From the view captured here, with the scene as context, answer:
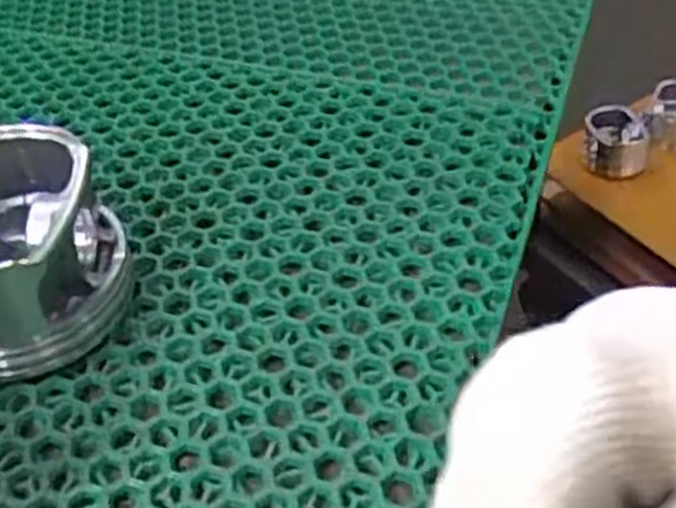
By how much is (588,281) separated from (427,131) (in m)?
0.629

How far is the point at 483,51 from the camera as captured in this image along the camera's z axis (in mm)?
387

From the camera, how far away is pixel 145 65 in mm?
390

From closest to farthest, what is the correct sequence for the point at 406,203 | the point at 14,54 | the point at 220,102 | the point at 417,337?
the point at 417,337
the point at 406,203
the point at 220,102
the point at 14,54

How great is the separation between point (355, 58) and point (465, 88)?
5.9 centimetres

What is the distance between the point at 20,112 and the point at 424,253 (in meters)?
0.202

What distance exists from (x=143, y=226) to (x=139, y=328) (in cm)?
5.1

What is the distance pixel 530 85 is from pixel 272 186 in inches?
5.12

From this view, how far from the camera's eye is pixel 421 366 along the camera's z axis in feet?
0.855

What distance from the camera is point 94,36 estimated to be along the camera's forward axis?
0.414 meters

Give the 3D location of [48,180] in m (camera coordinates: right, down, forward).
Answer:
(-0.105, -0.027, 0.292)

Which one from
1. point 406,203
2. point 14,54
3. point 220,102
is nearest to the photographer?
point 406,203

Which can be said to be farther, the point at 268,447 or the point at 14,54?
the point at 14,54

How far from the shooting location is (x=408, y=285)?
28.4 cm

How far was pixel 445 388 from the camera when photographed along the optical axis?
25.5cm

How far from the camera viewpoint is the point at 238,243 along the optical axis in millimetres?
303

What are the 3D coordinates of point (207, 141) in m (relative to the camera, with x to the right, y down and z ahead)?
(-0.056, -0.048, 0.347)

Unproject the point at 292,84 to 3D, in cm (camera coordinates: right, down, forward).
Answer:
(-2.1, -7.7, 37.2)

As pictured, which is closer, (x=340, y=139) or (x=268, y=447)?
(x=268, y=447)

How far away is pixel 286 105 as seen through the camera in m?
0.361

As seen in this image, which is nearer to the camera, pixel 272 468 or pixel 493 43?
pixel 272 468

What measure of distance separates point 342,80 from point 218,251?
0.119 m

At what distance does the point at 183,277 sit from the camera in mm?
293
